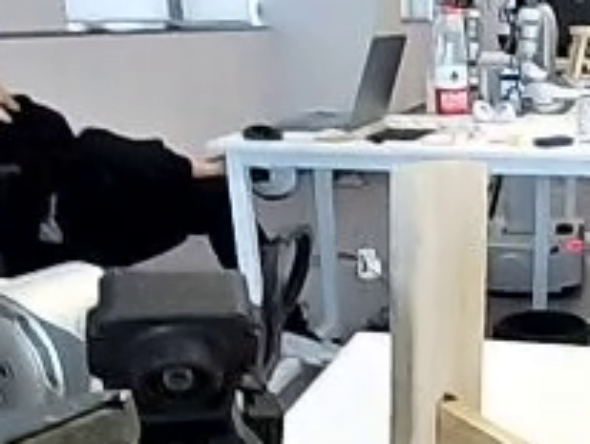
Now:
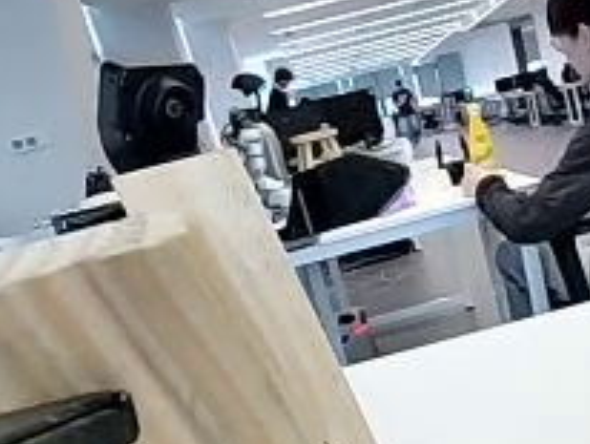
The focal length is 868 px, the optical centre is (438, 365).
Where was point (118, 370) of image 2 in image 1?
moved
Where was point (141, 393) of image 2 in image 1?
moved
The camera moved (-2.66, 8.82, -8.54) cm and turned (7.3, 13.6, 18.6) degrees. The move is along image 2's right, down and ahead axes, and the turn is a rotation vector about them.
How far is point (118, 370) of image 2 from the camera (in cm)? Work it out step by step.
In image 1: it moved, so can't triangulate
Depth: about 10.1 cm
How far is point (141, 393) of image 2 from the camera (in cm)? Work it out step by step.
In image 1: it moved, so can't triangulate
Depth: about 10.2 cm
